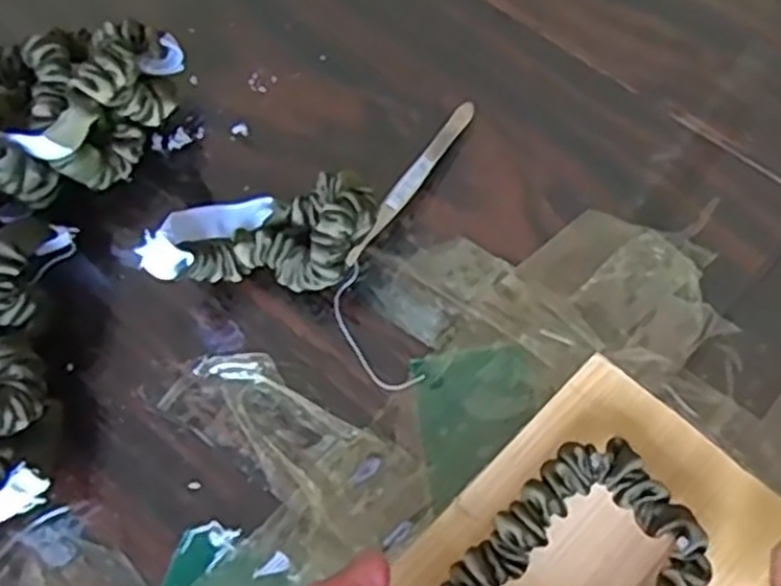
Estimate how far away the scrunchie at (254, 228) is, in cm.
28.7
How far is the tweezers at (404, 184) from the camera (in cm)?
30.6
